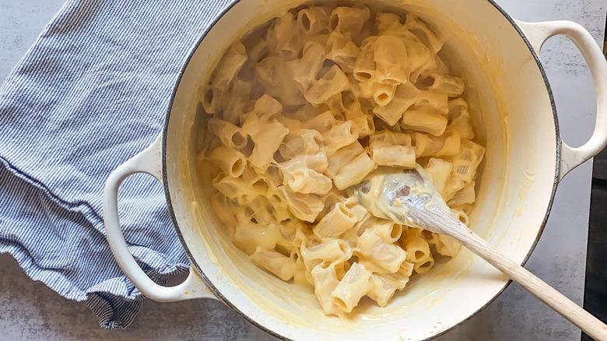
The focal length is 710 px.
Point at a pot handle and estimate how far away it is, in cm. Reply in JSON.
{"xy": [119, 242], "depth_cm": 47.8}
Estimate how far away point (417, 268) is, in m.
0.561
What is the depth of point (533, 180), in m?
0.511
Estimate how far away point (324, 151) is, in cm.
54.0
